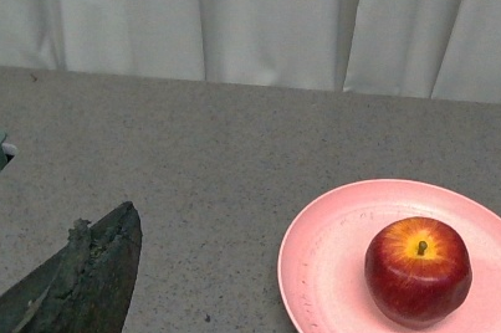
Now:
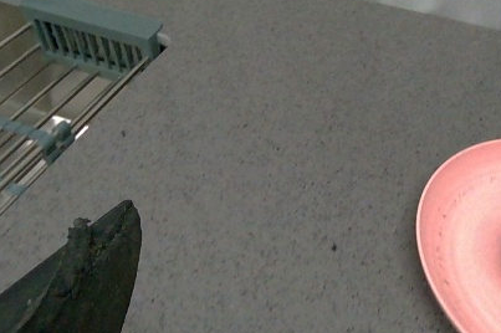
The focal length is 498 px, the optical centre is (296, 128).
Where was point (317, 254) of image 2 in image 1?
[192, 329]
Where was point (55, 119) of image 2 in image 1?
out of view
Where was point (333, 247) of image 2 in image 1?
[207, 319]
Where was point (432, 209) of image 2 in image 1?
[292, 260]
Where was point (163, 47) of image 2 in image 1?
[10, 157]
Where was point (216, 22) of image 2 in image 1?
[65, 124]
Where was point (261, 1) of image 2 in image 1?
[110, 97]
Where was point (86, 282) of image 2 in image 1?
on the gripper
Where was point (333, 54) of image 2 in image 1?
[186, 135]
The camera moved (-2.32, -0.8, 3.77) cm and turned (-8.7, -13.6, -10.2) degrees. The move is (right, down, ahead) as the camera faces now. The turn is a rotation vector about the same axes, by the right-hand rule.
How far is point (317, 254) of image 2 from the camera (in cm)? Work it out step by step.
Match in image 1: (192, 329)
Lens distortion: small
Corrected for the turn = (192, 329) rotated by (8.7, 13.6, 10.2) degrees = (288, 232)
Disparity in x = 288 - 317 = -29 px
Pixels from centre = 288 - 296 = -8 px
Depth = (focal length * move right - pixels from centre * move ahead) / disparity = (498 * (-2.32) - (-8) * 3.77) / (-29) = (-1155.36 - (-30.16)) / (-29) = -1125.2 / (-29) = 38.8 cm
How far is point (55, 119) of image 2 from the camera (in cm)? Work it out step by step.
Match in image 1: out of view, so can't triangulate
Depth by eye ≈ 58.5 cm
